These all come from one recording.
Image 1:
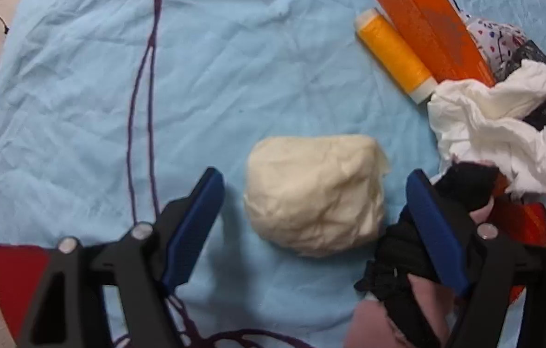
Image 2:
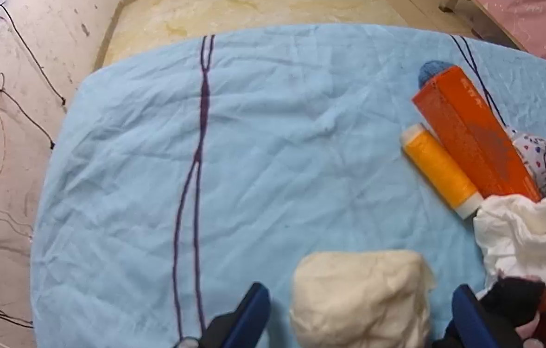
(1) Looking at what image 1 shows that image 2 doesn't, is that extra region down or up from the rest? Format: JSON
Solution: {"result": "down"}
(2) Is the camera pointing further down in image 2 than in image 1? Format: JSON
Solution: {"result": "no"}
